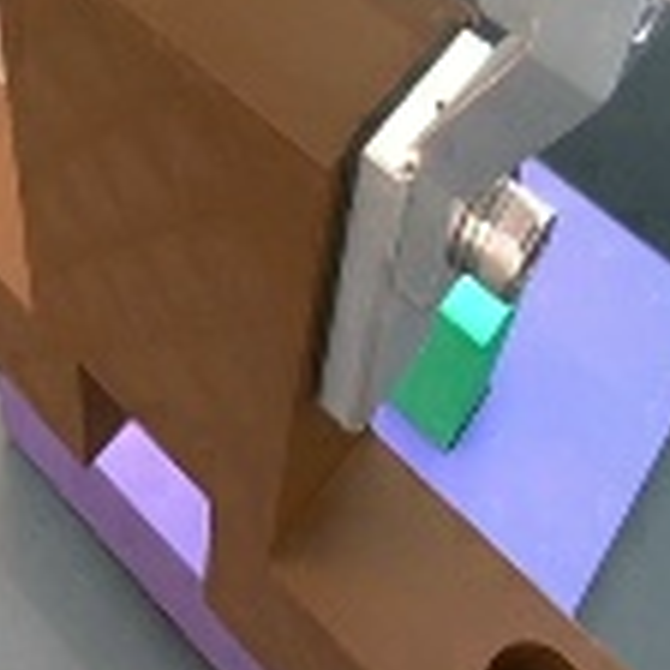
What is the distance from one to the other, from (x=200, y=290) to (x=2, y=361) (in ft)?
0.280

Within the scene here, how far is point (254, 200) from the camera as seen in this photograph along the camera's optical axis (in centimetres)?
11.2

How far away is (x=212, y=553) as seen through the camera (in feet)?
0.551

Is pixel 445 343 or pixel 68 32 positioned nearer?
pixel 68 32

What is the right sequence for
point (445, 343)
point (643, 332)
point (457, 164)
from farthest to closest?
point (643, 332)
point (445, 343)
point (457, 164)

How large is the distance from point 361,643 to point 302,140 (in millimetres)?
72

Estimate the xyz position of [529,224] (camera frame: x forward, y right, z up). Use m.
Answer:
(0.107, 0.020, 0.009)

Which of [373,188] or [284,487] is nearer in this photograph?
[373,188]

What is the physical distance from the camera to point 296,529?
6.30 inches

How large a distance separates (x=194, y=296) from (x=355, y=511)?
0.160 feet

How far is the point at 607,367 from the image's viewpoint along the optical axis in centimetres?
42.1

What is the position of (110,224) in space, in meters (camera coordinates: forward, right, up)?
(0.137, -0.033, 0.013)

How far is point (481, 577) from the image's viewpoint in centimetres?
16.3

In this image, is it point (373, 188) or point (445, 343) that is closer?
point (373, 188)

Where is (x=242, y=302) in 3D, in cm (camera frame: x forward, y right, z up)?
(12.3, -1.2, 0.3)

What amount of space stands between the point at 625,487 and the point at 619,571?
0.188ft

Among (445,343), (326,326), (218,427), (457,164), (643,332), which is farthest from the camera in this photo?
(643,332)

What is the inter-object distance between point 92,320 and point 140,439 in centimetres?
21.6

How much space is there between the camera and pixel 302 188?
0.346 ft

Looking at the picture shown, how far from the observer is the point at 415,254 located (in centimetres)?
10.8

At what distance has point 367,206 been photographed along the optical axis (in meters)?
0.106

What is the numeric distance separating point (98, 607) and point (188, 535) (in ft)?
0.214

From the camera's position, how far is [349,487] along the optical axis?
0.166 meters
